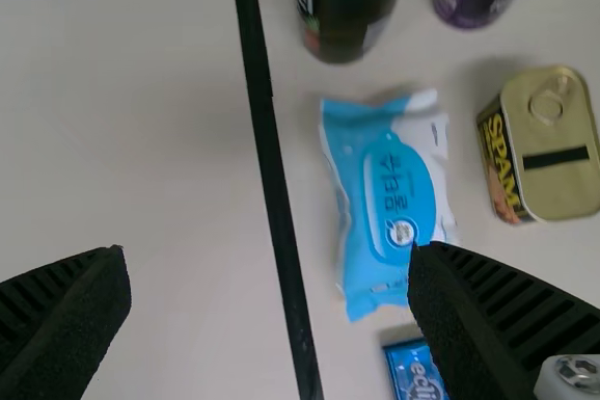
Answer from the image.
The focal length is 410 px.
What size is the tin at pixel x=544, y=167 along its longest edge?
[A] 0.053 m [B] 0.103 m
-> [B]
